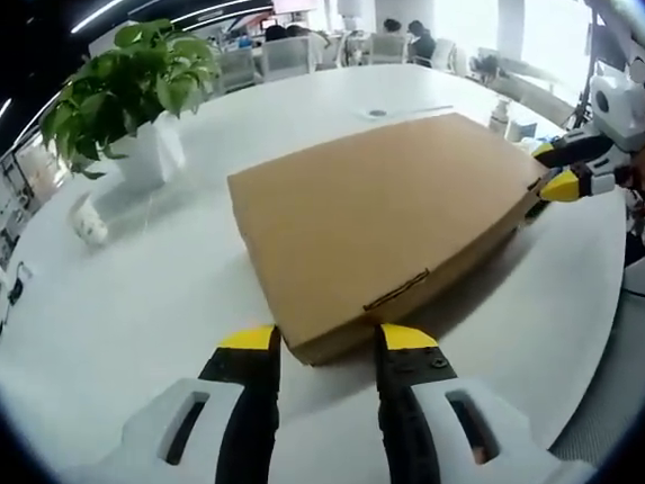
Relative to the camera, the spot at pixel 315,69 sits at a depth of 196.4 centimetres.
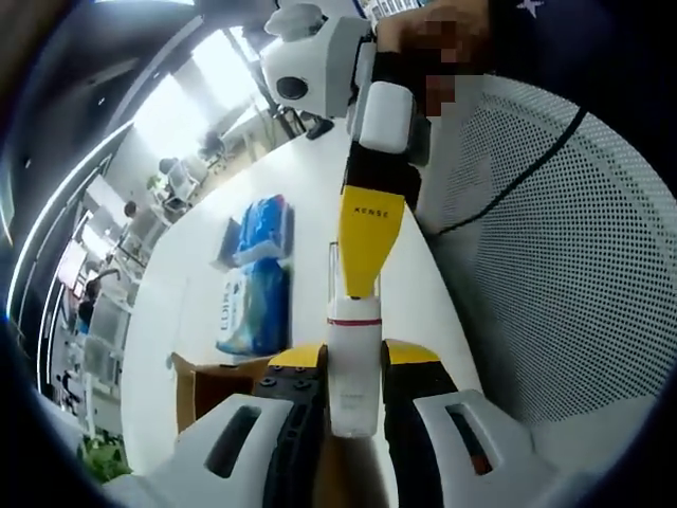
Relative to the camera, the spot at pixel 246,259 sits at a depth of 36.4 centimetres.
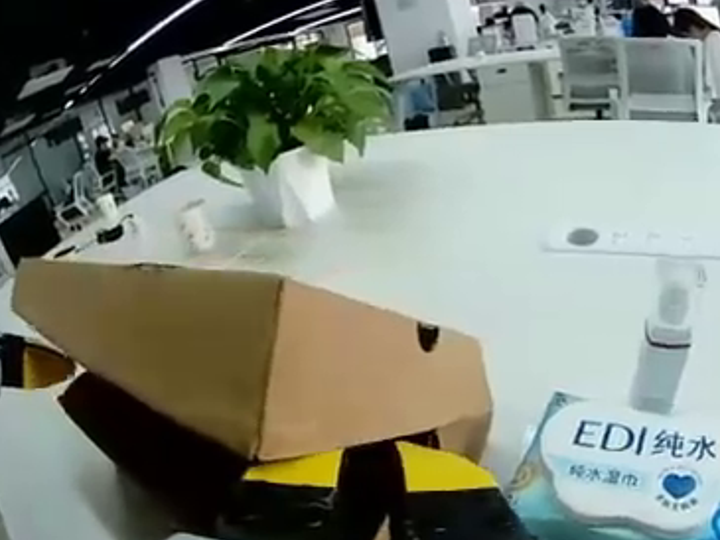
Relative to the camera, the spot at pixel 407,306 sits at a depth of 41.9 centimetres.
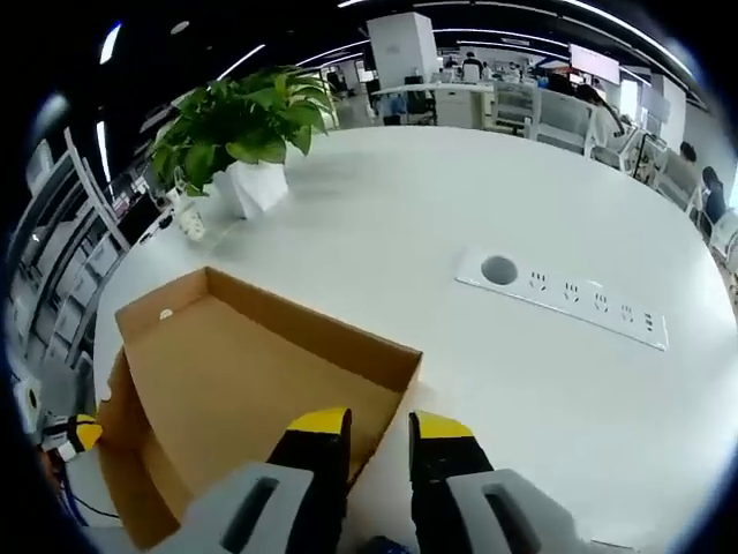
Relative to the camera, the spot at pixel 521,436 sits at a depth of 14.0 centimetres.
